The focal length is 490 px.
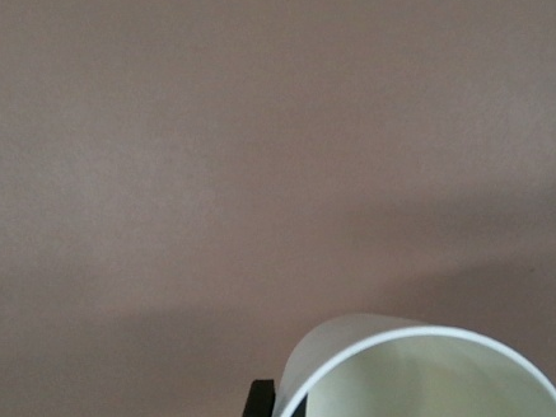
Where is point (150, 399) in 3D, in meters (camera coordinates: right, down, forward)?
(-0.082, 0.125, 0.317)

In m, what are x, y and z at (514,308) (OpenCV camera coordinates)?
(0.155, 0.066, 0.310)

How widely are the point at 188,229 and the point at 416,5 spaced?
0.657 ft

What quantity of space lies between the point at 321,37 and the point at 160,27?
0.099 m

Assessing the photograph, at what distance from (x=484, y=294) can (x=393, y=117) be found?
129 millimetres

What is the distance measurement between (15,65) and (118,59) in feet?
0.207

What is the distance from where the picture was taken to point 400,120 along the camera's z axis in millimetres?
312

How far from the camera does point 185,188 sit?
12.42 inches

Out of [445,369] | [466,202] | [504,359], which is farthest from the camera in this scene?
[466,202]

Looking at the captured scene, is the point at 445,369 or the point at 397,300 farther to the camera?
the point at 397,300

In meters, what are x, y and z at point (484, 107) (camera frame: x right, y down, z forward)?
(0.131, -0.064, 0.310)

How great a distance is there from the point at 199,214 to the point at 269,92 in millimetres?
88

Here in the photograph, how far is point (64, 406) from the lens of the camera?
1.046 ft

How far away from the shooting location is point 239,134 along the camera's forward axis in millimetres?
314

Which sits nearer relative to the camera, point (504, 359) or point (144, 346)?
point (504, 359)

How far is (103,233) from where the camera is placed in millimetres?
317

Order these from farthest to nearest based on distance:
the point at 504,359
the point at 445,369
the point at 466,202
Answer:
1. the point at 466,202
2. the point at 445,369
3. the point at 504,359

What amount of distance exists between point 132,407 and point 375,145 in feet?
0.756

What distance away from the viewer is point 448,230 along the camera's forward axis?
12.26 inches

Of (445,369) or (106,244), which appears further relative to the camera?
(106,244)

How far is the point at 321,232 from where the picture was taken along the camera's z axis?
12.34 inches

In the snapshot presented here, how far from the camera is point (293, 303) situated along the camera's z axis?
0.314 m

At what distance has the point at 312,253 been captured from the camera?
31.4cm
